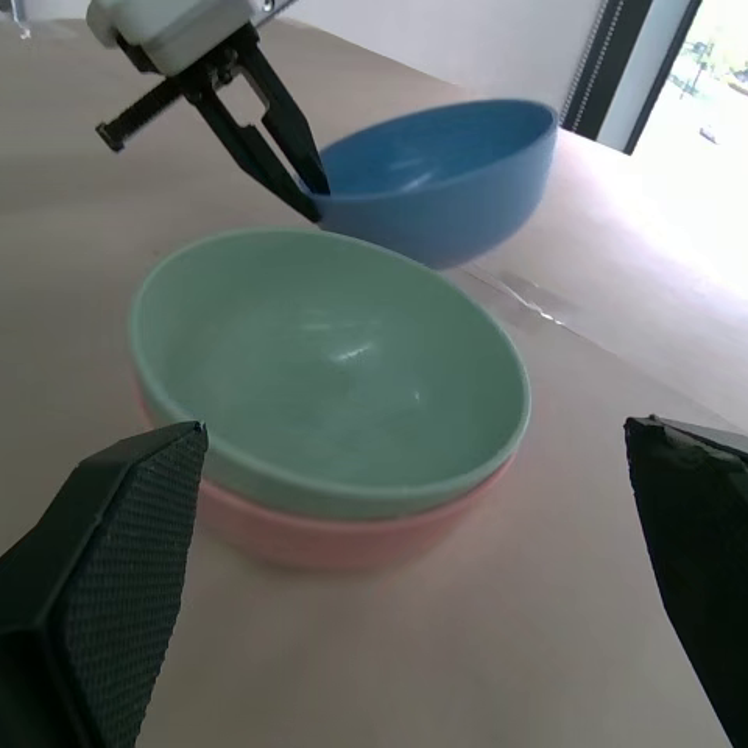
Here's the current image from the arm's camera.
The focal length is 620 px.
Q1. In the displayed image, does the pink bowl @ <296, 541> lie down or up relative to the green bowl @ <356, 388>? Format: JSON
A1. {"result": "down"}

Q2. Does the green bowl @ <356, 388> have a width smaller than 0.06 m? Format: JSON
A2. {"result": false}

